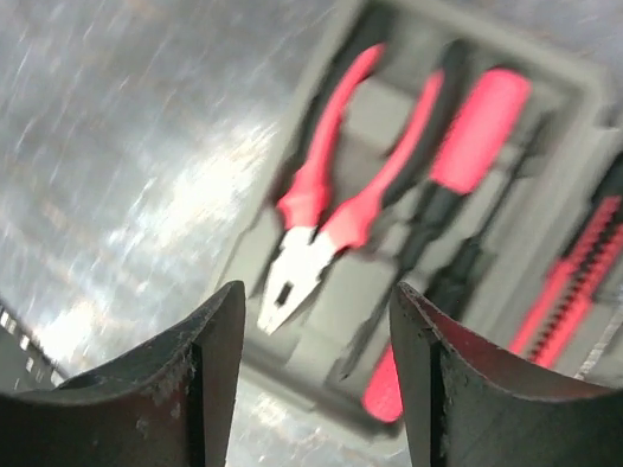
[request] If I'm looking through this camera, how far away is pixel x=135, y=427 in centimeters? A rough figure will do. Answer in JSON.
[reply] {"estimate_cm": 6}
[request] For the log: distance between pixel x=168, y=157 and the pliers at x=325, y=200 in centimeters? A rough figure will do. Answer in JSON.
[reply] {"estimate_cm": 9}
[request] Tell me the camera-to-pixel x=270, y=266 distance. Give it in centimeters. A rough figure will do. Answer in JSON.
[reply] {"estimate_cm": 23}
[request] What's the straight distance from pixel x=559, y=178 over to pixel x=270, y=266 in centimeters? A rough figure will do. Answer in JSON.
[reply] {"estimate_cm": 14}
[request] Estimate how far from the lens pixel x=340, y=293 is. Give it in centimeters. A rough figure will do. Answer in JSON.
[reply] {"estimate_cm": 22}
